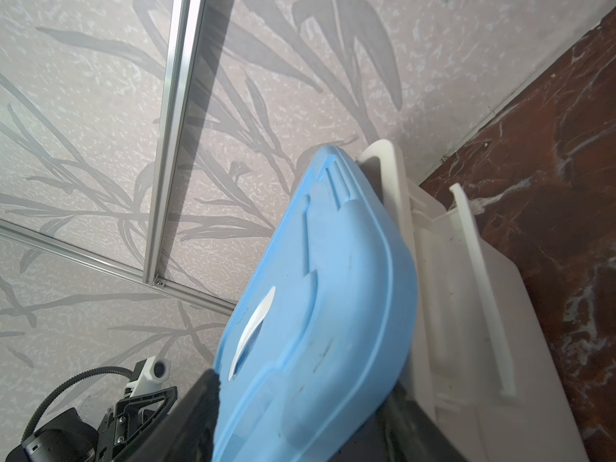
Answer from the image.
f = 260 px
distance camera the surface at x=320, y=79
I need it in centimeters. 37.1
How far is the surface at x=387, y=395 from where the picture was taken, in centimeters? 8.1
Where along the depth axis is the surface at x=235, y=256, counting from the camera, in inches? 26.7
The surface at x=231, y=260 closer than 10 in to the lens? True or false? False
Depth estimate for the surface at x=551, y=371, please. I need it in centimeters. 19.1
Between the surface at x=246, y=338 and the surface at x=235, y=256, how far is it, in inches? 20.0
